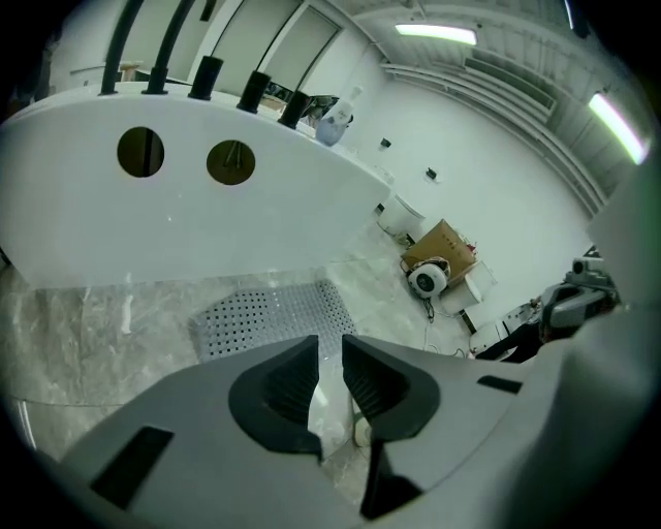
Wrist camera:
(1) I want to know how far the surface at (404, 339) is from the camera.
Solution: It's about 910 mm away.
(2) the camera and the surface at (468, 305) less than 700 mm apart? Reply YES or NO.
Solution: NO.
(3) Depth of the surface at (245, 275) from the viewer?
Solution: About 628 mm from the camera.
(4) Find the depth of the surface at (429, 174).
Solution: Close to 2074 mm.
